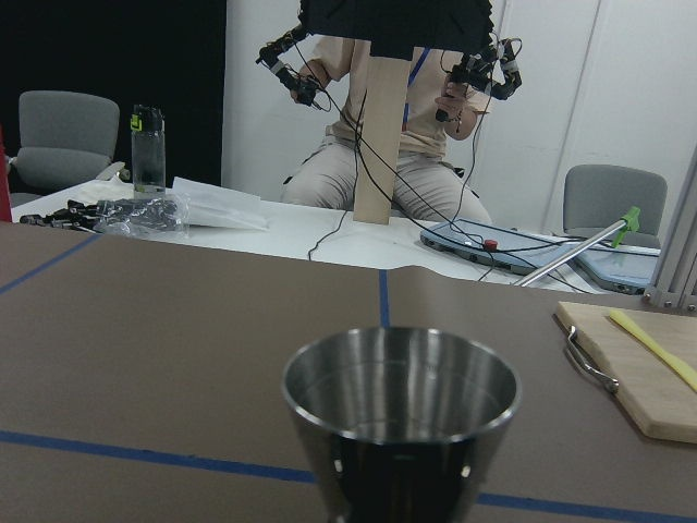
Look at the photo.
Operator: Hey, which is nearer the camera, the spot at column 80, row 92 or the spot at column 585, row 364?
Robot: The spot at column 585, row 364.
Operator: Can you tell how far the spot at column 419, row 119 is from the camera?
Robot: About 166.4 cm.
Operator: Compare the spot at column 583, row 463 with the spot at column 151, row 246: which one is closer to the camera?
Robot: The spot at column 583, row 463.
